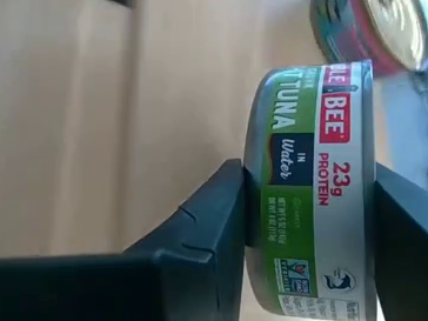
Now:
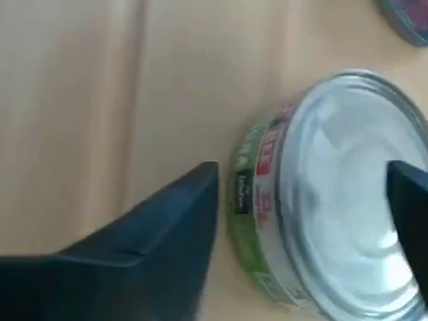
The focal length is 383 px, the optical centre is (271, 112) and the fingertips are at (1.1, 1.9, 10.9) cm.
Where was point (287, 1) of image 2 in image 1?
[250, 45]
